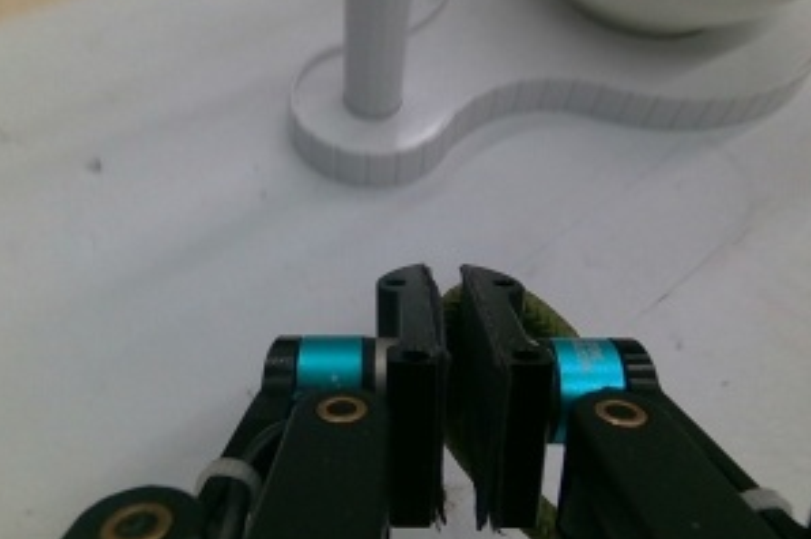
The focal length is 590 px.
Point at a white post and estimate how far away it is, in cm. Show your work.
Location: (376, 63)
Edge pixels: (347, 39), (404, 41)
Size in the image = sqrt((404 - 347)^2 + (41 - 39)^2) = 57 px
True size: about 1.8 cm
Depth = focal length * true size / size in the image = 590 * 1.8 / 57 = 18.6 cm
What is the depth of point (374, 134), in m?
0.199
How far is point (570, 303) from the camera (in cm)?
18.5
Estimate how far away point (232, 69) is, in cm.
23.0
